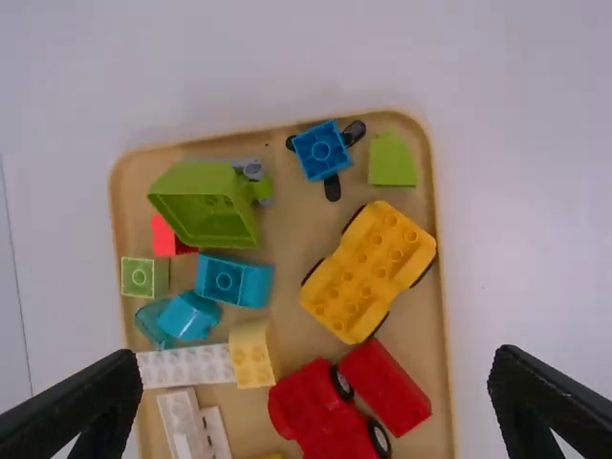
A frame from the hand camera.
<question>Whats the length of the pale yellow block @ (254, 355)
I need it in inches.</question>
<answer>2.0 in</answer>
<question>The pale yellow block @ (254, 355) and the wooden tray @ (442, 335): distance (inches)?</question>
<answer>5.5 in</answer>
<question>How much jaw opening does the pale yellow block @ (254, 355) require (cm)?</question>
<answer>3.4 cm</answer>
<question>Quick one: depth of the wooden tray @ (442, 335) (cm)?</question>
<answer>26.8 cm</answer>
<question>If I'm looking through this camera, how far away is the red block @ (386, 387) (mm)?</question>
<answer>260 mm</answer>
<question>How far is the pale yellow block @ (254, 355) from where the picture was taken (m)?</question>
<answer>0.282 m</answer>
